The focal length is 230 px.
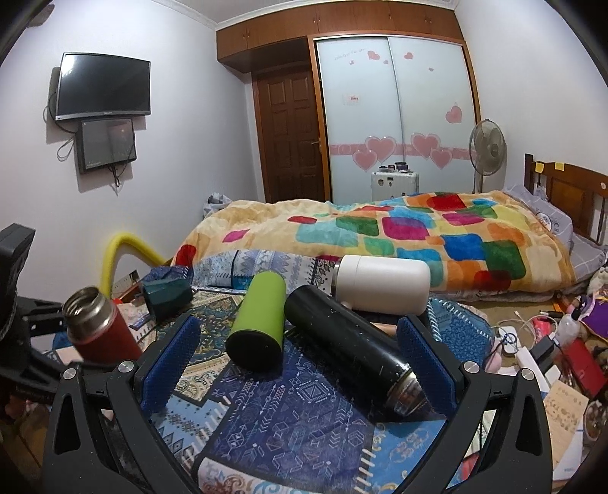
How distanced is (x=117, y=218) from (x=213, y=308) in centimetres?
118.7

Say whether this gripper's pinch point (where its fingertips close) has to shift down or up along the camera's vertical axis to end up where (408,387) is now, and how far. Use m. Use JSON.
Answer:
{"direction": "down", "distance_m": 0.075}

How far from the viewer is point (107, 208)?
39.85 inches

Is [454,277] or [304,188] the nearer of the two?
[454,277]

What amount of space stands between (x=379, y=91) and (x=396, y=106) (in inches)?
7.92

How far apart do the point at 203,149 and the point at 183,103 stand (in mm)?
476

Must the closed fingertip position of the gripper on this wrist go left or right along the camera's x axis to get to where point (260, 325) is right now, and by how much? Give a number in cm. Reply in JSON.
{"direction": "left", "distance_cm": 4.2}

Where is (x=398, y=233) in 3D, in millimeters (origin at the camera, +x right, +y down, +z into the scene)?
(326, -59, 705)

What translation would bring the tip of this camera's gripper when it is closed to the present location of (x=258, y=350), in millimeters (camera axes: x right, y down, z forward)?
(-44, 71, 111)

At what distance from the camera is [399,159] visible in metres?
1.827

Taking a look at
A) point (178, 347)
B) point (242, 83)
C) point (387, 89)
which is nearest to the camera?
point (178, 347)

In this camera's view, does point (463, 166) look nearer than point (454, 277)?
No

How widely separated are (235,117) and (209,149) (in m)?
0.692

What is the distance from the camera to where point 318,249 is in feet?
2.042

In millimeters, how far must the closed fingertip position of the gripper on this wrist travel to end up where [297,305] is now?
164

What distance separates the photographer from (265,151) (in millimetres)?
2725

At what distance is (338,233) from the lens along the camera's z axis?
2.230 feet

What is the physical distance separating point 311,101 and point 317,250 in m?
2.428

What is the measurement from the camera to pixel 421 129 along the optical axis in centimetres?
165.1

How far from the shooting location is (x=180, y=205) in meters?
1.644

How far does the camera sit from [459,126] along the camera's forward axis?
4.947 feet

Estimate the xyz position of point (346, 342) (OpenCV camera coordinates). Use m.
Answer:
(0.049, 0.089, 0.218)

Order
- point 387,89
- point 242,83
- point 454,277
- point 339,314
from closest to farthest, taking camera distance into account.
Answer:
point 339,314 < point 454,277 < point 387,89 < point 242,83

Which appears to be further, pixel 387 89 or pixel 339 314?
pixel 387 89

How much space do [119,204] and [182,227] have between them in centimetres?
61.0

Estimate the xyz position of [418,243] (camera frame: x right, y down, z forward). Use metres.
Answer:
(0.371, -0.028, 0.655)

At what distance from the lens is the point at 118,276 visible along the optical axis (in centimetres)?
111.2
